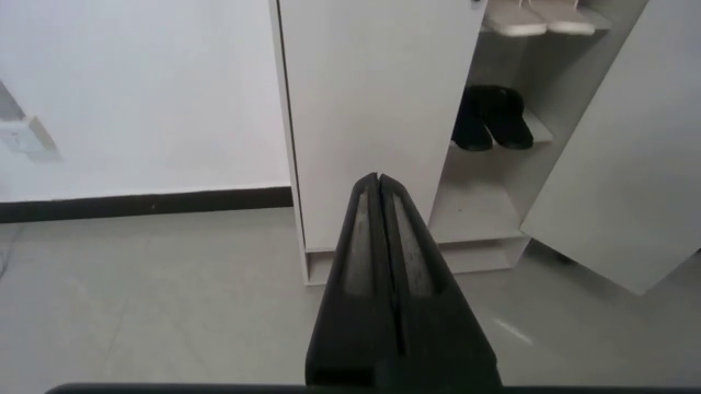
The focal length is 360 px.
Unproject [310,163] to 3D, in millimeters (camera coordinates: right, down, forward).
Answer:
(-58, -57, 548)

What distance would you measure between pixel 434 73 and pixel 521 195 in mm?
446

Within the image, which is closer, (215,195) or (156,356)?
(156,356)

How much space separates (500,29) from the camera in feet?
1.51

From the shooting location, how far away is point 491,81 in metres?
0.80

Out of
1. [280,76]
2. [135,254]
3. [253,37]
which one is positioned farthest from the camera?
[135,254]

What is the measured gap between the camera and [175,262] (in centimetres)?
86.7

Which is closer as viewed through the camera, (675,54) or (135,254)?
(675,54)

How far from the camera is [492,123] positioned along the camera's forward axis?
69.2 cm

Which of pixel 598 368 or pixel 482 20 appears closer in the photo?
pixel 482 20

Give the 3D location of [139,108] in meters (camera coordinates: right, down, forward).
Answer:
(-0.442, -0.195, 0.758)

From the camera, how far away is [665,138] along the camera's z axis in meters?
0.53

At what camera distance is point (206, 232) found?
92.5 cm

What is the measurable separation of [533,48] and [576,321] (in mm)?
600

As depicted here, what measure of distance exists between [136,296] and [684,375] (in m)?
1.18

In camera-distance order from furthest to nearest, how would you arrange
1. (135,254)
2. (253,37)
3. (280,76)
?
(135,254)
(253,37)
(280,76)

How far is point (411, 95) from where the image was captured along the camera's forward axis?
49.3 cm

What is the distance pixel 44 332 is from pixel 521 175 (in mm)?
1075

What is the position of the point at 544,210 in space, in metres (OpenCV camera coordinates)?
(0.390, 0.019, 0.714)

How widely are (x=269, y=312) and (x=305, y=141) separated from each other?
17.37 inches

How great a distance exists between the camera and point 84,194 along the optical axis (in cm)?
89.4

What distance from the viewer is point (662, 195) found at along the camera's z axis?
56.7 cm

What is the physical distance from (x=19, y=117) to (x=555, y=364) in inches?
47.91
